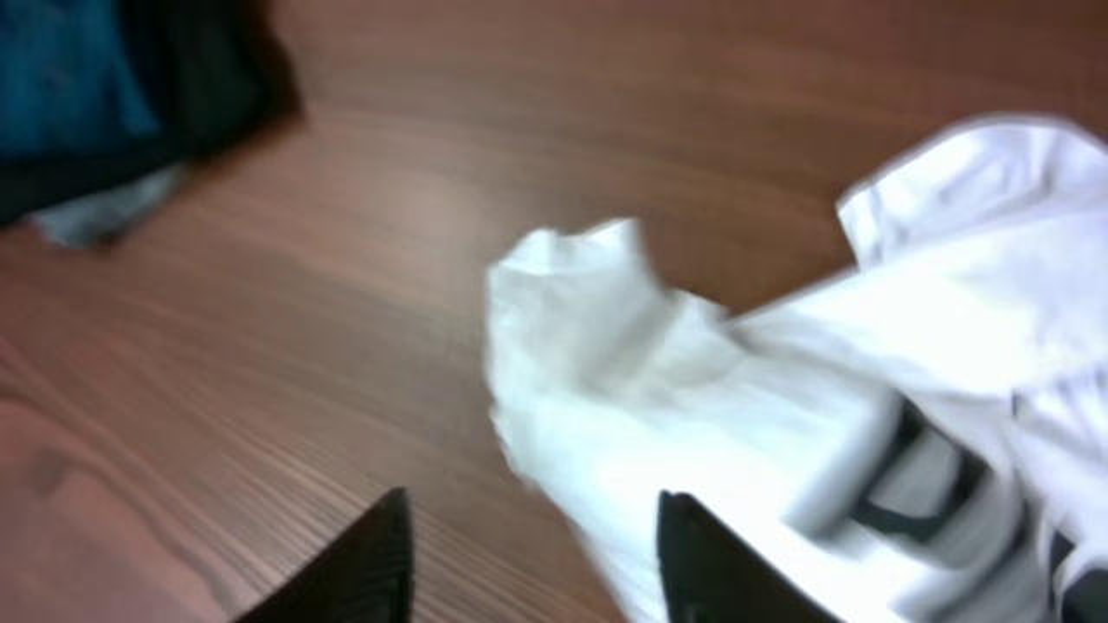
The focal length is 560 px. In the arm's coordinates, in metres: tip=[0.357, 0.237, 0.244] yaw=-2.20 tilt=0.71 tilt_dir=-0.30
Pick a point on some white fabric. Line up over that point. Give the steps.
White fabric: pixel (660, 397)
Spot straight below the gripper: (654, 469)
Gap right in the image ≈ 0.004 m
Gap up in the image ≈ 0.035 m
Image right, in the arm's axes = (cos(yaw), sin(yaw)) = (cos(-2.20), sin(-2.20)) = (-0.589, -0.808)
Image up, in the arm's axes = (-sin(yaw), cos(yaw)) = (0.808, -0.589)
Move = gap right × image right + gap up × image up = 0.004 × (-0.589, -0.808) + 0.035 × (0.808, -0.589) = (0.026, -0.024) m
Target = tip + move = (0.357, 0.237) + (0.026, -0.024) = (0.383, 0.213) m
Length of the move = √(0.026² + (-0.024)²) = 0.035 m
Lined up before the move (within 0.02 m)? 0.035 ≥ 0.02, so no
